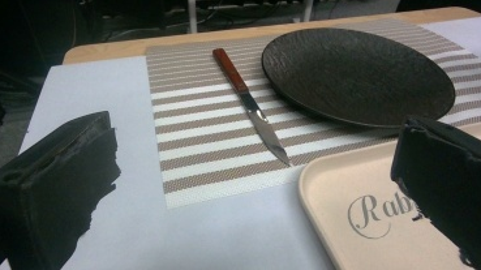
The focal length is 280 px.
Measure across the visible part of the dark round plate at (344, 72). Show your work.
Physical span ≈ 20.0 cm
Edges: (264, 54), (452, 101)
Apparent span = √((452 − 264)² + (101 − 54)²) = 194 px
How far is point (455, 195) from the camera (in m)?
0.067
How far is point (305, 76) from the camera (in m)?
0.335
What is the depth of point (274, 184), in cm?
22.9
